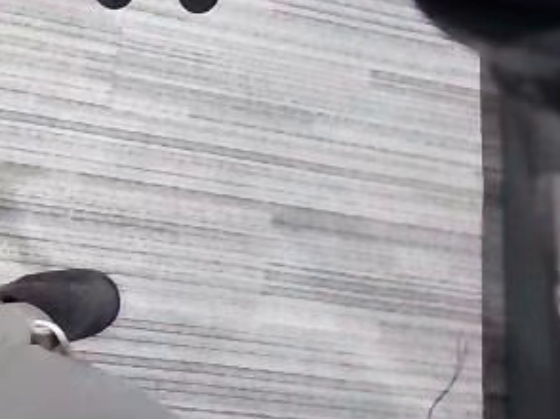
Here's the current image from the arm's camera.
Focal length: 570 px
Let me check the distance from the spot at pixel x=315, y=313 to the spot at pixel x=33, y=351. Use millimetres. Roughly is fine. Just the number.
437
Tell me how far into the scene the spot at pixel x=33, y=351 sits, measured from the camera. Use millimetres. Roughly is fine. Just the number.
241
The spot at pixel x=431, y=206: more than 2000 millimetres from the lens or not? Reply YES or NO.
NO
